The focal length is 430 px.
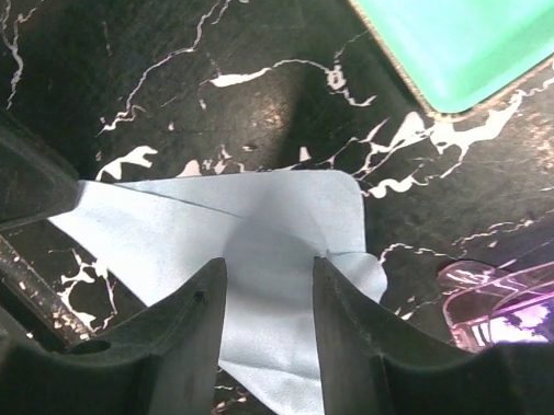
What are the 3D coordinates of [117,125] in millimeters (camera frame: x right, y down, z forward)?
(-56, -29, 150)

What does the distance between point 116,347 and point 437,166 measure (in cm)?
10.4

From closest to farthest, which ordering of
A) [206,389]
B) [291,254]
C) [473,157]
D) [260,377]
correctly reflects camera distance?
1. [206,389]
2. [473,157]
3. [291,254]
4. [260,377]

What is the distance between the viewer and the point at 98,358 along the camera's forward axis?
0.212 ft

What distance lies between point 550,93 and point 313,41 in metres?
0.07

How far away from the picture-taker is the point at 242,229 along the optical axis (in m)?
0.15

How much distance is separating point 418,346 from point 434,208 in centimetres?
7.2

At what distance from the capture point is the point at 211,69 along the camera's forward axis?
0.14 m

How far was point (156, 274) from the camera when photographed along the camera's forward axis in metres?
0.17

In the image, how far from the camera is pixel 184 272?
16.4 cm

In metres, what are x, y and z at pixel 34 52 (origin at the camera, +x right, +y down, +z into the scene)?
(-0.084, -0.054, 0.147)

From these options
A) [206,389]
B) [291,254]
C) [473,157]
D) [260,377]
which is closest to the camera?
[206,389]

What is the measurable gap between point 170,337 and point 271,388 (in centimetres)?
10.9

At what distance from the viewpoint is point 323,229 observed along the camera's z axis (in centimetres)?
14.8

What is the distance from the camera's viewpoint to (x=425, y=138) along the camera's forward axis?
0.13m

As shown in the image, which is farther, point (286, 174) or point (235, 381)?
point (235, 381)

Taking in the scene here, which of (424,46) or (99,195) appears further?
(99,195)

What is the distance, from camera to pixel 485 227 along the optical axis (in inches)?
5.33

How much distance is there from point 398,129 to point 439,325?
0.07m

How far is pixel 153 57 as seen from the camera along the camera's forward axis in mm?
139

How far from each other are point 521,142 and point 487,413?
0.11 meters

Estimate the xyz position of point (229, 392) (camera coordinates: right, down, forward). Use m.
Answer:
(-0.020, 0.079, 0.183)
